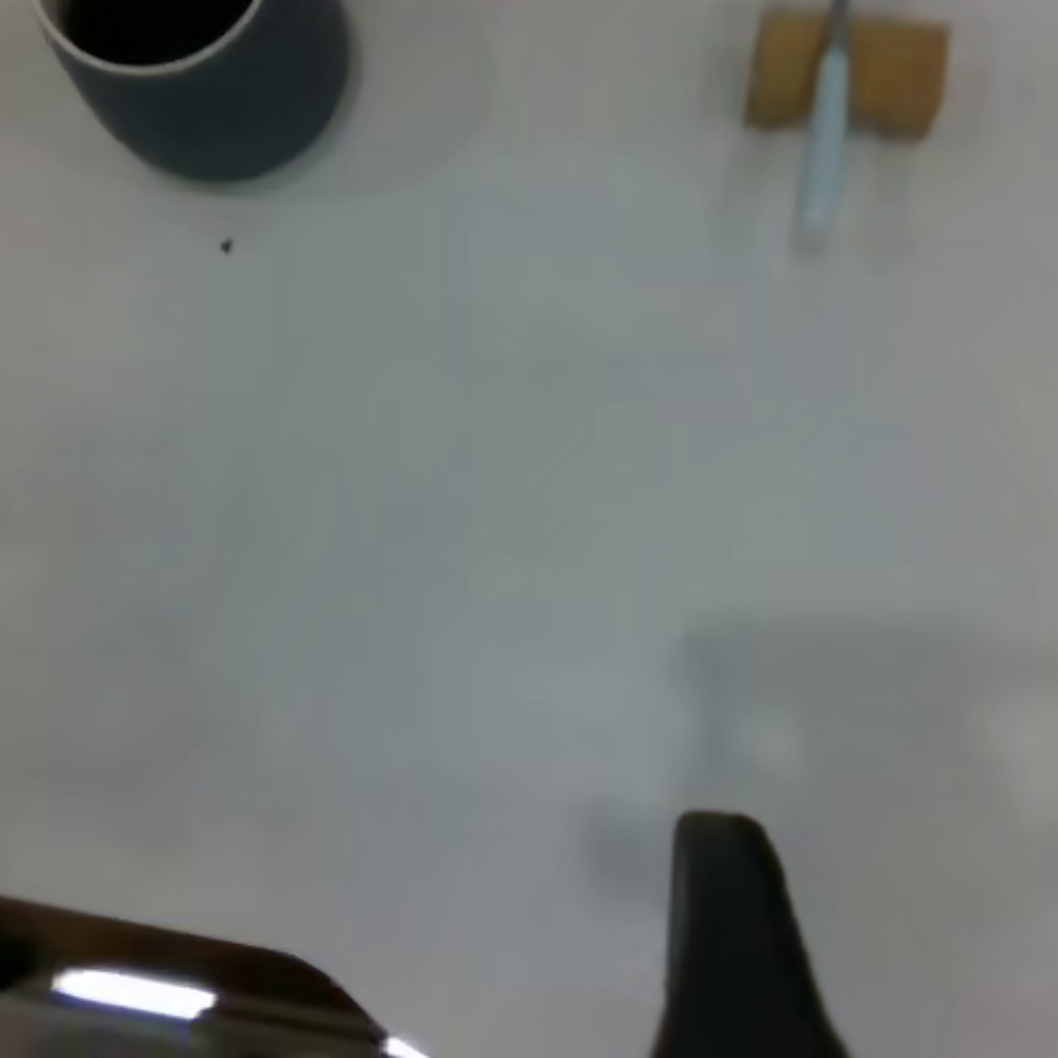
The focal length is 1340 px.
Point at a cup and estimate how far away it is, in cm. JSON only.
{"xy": [208, 91], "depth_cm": 43.3}
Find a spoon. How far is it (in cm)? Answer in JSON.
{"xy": [827, 133], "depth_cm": 45.3}
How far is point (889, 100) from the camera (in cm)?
45.3
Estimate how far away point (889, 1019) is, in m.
0.44
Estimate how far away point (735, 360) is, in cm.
47.2
